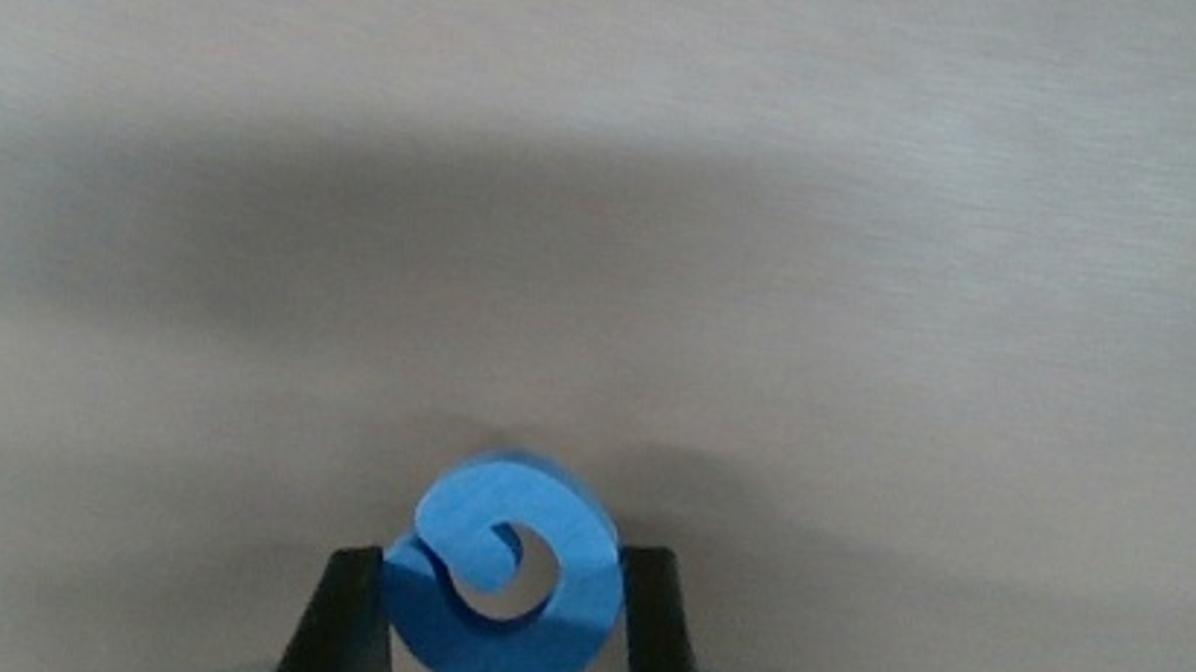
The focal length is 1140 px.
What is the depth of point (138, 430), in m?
0.186
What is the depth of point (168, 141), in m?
0.185
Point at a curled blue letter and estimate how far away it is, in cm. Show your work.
Location: (501, 577)
Edge pixels: (424, 497), (590, 662)
Size in the image = √((590 - 424)² + (662 - 497)²) = 234 px
Real size ≈ 3.2 cm
Distance from the camera = focal length · real size / size in the image = 1140 · 3.2 / 234 = 15.6 cm
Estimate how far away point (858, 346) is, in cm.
17.7
